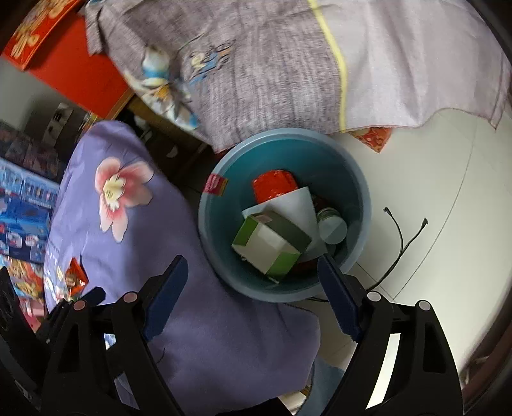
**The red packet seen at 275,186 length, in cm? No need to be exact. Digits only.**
8

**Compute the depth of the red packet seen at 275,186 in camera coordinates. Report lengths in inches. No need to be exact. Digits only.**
14

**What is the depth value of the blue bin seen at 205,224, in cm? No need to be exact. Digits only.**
28

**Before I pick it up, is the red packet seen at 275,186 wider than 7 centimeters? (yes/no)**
No.

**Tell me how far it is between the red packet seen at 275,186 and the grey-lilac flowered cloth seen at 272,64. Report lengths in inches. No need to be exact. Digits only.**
8

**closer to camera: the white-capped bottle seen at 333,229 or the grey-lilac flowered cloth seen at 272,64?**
grey-lilac flowered cloth

